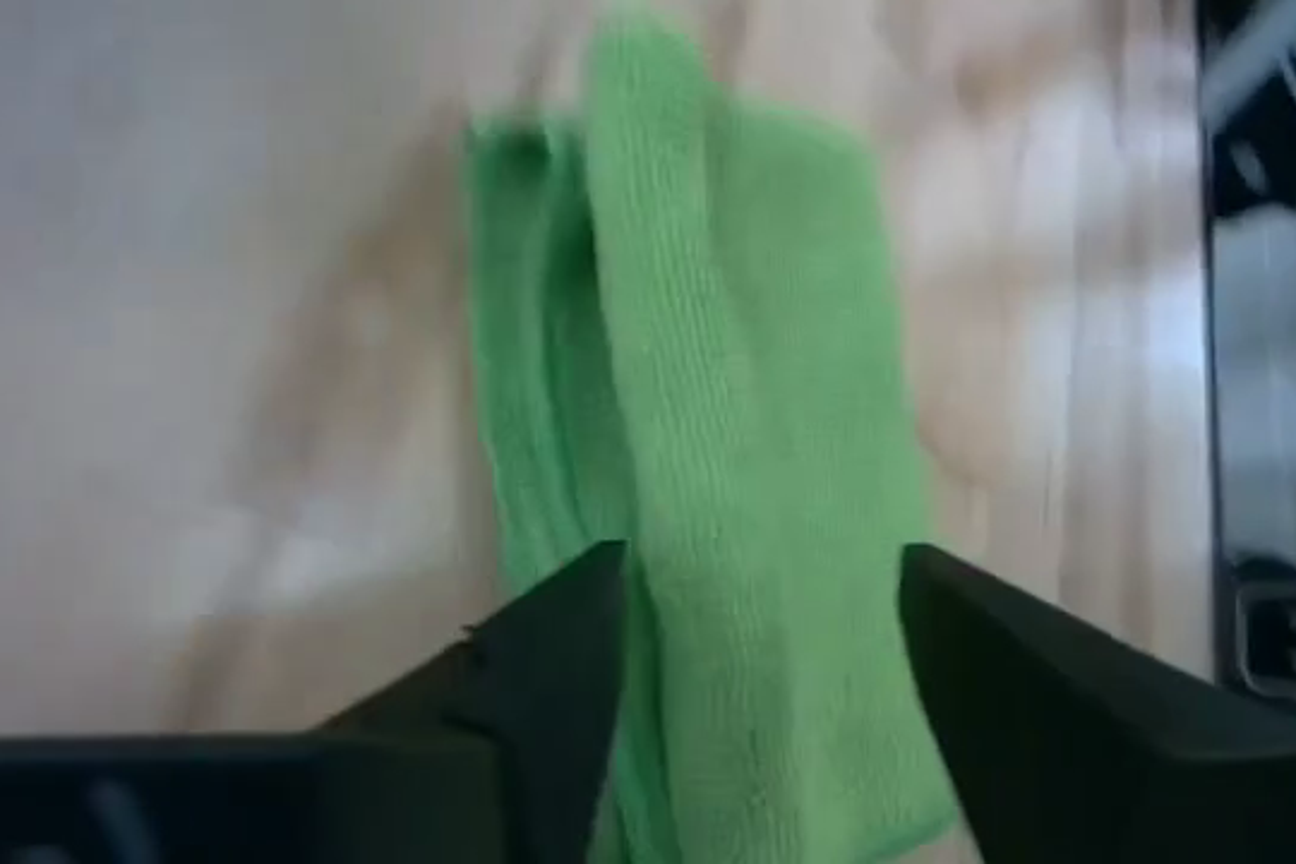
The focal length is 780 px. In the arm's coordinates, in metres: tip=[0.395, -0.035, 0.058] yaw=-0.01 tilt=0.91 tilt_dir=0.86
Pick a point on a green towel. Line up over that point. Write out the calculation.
Green towel: pixel (738, 433)
Going straight down, the gripper lands at: (715, 582)
Error right in the image ~ 0.002 m
Error up in the image ~ 0.023 m
Image right, in the arm's axes = (cos(yaw), sin(yaw)) = (cos(-0.01), sin(-0.01)) = (1.000, -0.010)
Image up, in the arm's axes = (-sin(yaw), cos(yaw)) = (0.010, 1.000)
Move = error right * image right + error up * image up = 0.002 * (1.000, -0.010) + 0.023 * (0.010, 1.000) = (0.002, 0.023) m
Goal = tip + move = (0.395, -0.035) + (0.002, 0.023) = (0.397, -0.012) m
Length of the move = sqrt(0.002**2 + 0.023**2) = 0.023 m
Lined up already (within 0.02 m)? 0.023 >= 0.02, so no
